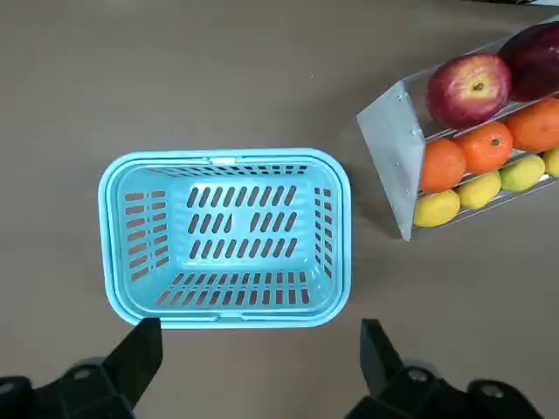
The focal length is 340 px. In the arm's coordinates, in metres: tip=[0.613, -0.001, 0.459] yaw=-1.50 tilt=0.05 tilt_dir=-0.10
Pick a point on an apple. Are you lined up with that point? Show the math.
Apple: at (468, 87)
Going straight down, the gripper lands at: (278, 222)
Gap right in the picture ~ 0.198 m
Gap up in the picture ~ 0.162 m
Picture right, in the arm's axes = (cos(yaw), sin(yaw)) = (cos(-1.50), sin(-1.50)) = (0.071, -0.997)
Picture up, in the arm's axes = (-sin(yaw), cos(yaw)) = (0.997, 0.071)
Move = gap right * picture right + gap up * picture up = 0.198 * (0.071, -0.997) + 0.162 * (0.997, 0.071) = (0.176, -0.186) m
New position = tip + move = (0.613, -0.001) + (0.176, -0.186) = (0.789, -0.187) m
Distance to move = sqrt(0.176**2 + (-0.186)**2) = 0.256 m
Lined up (within 0.02 m)? 0.256 >= 0.02, so no
